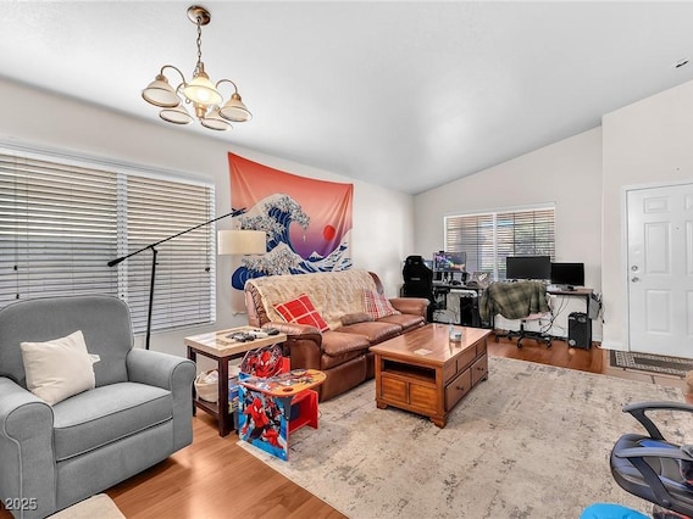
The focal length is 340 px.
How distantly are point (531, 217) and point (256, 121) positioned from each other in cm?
414

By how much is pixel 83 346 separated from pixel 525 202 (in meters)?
5.40

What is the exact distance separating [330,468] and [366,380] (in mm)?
1363

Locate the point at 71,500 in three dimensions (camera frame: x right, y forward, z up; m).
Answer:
(-1.27, 1.62, -1.11)

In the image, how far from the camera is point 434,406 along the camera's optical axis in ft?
7.77

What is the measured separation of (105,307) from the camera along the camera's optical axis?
2.35 m

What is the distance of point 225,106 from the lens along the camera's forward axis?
1.94 m

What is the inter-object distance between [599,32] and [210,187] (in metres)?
3.51

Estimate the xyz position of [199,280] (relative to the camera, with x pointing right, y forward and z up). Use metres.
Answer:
(-1.40, 3.31, -0.20)

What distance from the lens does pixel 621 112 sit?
13.1ft

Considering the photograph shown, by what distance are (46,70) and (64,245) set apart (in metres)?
1.15

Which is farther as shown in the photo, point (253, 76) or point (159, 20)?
point (253, 76)

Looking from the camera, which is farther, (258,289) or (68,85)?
(258,289)

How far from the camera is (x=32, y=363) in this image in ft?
6.15

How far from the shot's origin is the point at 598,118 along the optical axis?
4.18 m

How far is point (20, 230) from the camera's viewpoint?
2369 mm

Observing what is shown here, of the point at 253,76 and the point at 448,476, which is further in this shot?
the point at 253,76

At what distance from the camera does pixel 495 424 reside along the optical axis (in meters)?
2.35

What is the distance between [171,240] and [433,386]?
253cm

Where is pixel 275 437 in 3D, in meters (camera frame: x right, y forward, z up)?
(-0.43, 2.09, -1.09)

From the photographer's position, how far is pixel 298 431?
2.36 meters

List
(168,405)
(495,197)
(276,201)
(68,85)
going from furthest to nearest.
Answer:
1. (495,197)
2. (276,201)
3. (68,85)
4. (168,405)

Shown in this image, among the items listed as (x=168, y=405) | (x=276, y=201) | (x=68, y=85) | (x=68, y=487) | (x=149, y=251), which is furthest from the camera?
(x=276, y=201)
